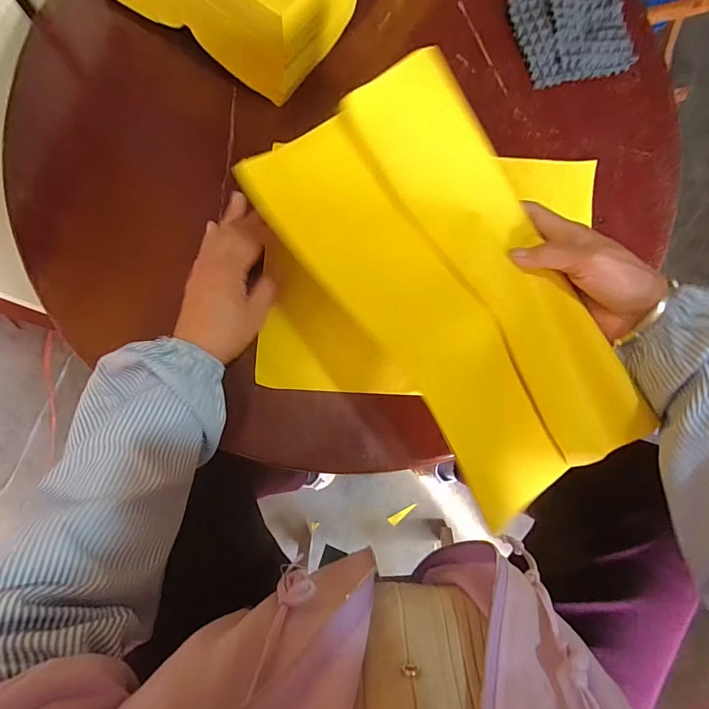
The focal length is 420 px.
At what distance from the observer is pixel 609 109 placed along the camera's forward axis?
0.488m

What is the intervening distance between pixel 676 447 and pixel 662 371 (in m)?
0.057

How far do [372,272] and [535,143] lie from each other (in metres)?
0.307

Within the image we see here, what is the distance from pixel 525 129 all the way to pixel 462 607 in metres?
0.492

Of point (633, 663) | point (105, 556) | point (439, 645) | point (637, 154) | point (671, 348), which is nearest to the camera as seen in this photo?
point (439, 645)

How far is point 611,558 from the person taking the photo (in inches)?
16.25

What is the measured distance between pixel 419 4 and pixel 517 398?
18.81 inches

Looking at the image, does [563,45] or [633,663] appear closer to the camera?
[633,663]

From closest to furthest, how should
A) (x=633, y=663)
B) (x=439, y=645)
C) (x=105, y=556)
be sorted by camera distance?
(x=439, y=645) < (x=105, y=556) < (x=633, y=663)

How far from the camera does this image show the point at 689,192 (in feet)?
3.473

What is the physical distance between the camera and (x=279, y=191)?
0.322 meters

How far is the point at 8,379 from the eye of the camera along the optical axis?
35.47 inches

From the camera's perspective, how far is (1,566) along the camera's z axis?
0.820 ft

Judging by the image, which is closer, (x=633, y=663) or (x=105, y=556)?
(x=105, y=556)

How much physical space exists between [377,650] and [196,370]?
241 mm

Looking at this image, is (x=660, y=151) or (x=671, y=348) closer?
(x=671, y=348)

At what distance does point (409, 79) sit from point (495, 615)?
1.230ft

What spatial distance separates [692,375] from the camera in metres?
0.290

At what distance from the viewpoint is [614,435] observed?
33.6cm

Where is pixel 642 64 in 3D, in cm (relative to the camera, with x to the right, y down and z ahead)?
(33.3, -33.2, 50.0)

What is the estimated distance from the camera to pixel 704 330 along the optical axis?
0.288 metres

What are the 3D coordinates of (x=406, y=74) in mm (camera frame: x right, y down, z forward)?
(39, -207, 325)

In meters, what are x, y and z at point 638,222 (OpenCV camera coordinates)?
(0.314, -0.144, 0.468)
